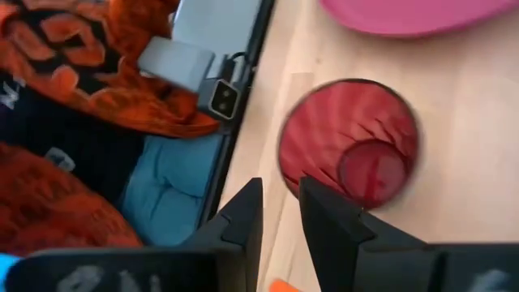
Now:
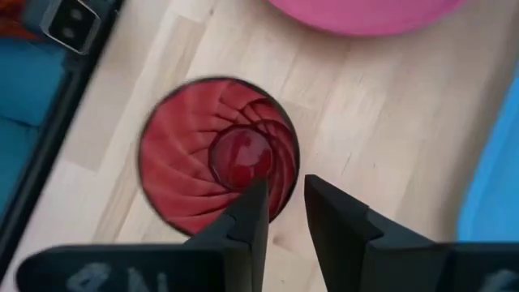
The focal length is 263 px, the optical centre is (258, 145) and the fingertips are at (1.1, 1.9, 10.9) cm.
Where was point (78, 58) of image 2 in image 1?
[228, 124]
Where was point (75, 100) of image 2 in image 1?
[229, 155]
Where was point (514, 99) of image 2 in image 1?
out of view
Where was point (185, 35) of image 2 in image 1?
[299, 85]
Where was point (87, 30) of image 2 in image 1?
[233, 102]
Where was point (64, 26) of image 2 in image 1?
[220, 102]
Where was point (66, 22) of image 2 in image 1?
[220, 100]
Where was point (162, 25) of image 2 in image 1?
[281, 84]
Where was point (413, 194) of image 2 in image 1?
out of view
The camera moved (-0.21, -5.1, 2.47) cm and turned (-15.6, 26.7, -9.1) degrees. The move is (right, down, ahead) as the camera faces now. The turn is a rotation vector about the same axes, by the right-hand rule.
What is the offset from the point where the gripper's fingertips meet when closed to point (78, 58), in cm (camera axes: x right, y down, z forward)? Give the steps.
Same point in image 1: (228, 124)
Lens distortion: small
With the camera's turn undone = (228, 124) rotated by (15.6, -26.7, 9.1) degrees = (90, 18)
Parallax in y = 18 - 58 = -40 px
Pixels from centre = 18 - 145 = -127 px
Depth = (focal length * move down - pixels from centre * move ahead) / parallax = (263 * (-5.1) - (-127) * 2.47) / (-40) = (-1341.3 - (-313.69)) / (-40) = -1027.61 / (-40) = 25.7 cm
Right of the camera ≈ -17.8 cm
Down from the camera ≈ -8.6 cm
From the fingertips = (right, down, depth) - fingertips = (-17.8, -8.6, 25.7) - (1.1, 1.9, 10.9) = (-18.9, -10.5, 14.8) cm
Is that point where the fingertips would close? no
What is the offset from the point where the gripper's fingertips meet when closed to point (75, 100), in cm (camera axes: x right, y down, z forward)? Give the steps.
Same point in image 1: (229, 155)
Lens distortion: small
With the camera's turn undone = (229, 155) rotated by (15.6, -26.7, 9.1) degrees = (88, 59)
Parallax in y = 59 - 100 = -41 px
Pixels from centre = 59 - 145 = -86 px
Depth = (focal length * move down - pixels from centre * move ahead) / parallax = (263 * (-5.1) - (-86) * 2.47) / (-41) = (-1341.3 - (-212.42)) / (-41) = -1128.88 / (-41) = 27.5 cm
Right of the camera ≈ -19.3 cm
Down from the camera ≈ -4.8 cm
From the fingertips = (right, down, depth) - fingertips = (-19.3, -4.8, 27.5) - (1.1, 1.9, 10.9) = (-20.4, -6.7, 16.6) cm
Is that point where the fingertips would close? no
